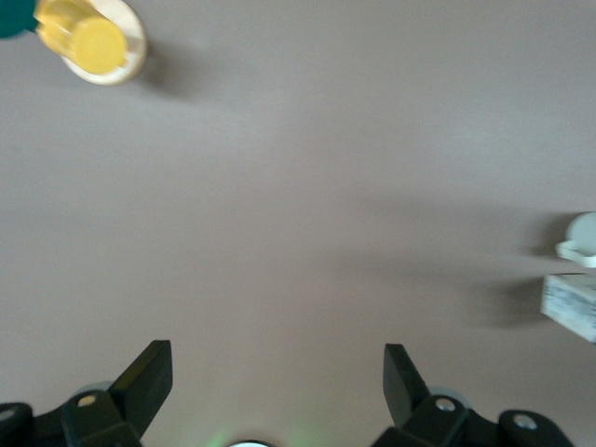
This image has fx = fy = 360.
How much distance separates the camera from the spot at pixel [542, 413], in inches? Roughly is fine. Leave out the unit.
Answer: 27
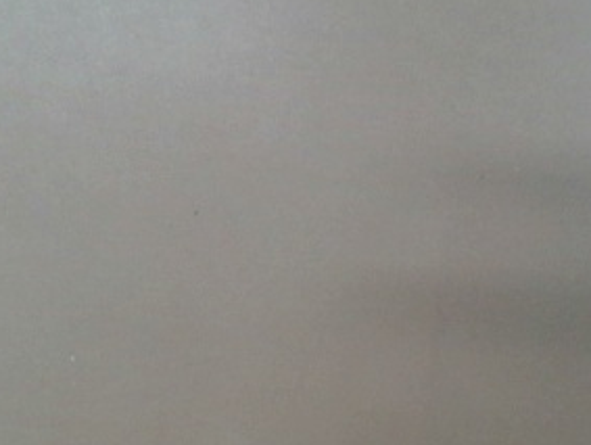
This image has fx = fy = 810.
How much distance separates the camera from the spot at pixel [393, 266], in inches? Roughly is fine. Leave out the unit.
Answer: 24
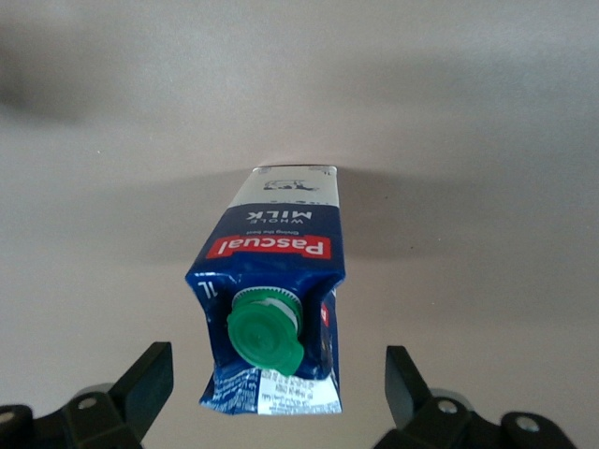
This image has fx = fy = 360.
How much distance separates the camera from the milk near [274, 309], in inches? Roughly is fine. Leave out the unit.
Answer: 6
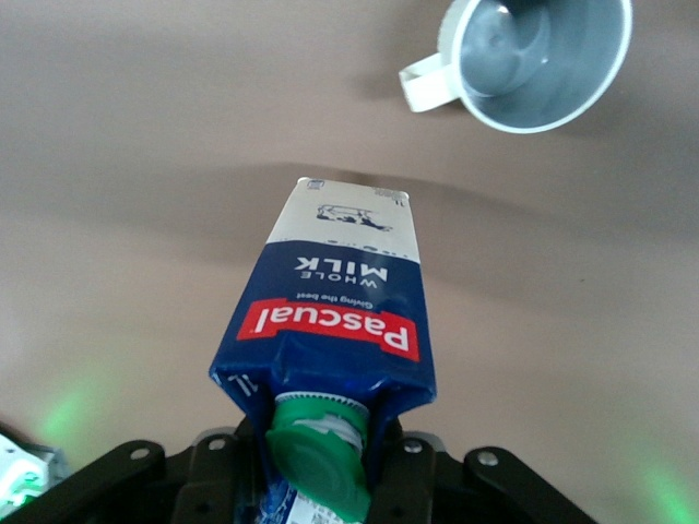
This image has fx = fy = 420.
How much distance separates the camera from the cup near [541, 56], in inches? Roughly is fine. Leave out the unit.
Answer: 11
